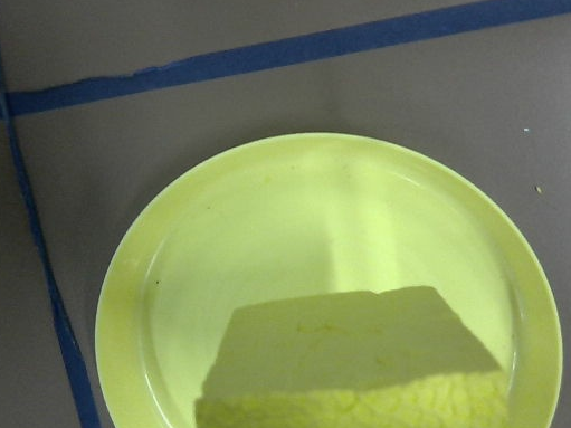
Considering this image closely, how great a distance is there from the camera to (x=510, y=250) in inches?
8.13

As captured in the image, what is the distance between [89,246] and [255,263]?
0.076m

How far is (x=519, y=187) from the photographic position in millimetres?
208

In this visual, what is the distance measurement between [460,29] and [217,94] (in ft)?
0.329

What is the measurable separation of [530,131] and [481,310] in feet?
0.251

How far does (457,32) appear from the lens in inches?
7.86

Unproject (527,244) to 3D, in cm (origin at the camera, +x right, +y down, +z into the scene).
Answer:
(10.2, 1.3, 21.2)

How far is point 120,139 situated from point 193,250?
2.25 inches

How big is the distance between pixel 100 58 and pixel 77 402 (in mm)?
162

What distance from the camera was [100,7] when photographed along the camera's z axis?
0.215 meters

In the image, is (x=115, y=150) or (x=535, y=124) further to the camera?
(x=115, y=150)

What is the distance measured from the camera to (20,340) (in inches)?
9.89

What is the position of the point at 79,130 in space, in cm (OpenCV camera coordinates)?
(-8.8, -3.6, 22.7)

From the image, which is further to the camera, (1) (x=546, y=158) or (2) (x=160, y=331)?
(2) (x=160, y=331)

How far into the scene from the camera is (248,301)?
0.228 meters

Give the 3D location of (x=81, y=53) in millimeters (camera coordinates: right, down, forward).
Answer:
(-85, -67, 220)

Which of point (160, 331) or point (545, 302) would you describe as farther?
point (160, 331)

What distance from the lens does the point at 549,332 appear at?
0.208 m

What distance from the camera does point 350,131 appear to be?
0.212 m

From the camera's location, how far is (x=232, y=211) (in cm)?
22.1
